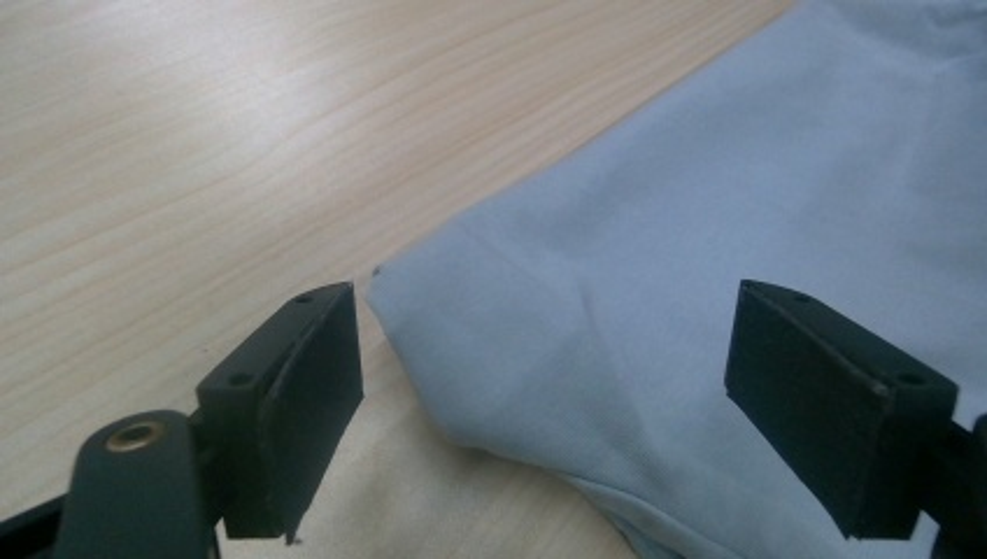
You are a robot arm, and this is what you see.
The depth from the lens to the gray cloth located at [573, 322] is 5.2 in.
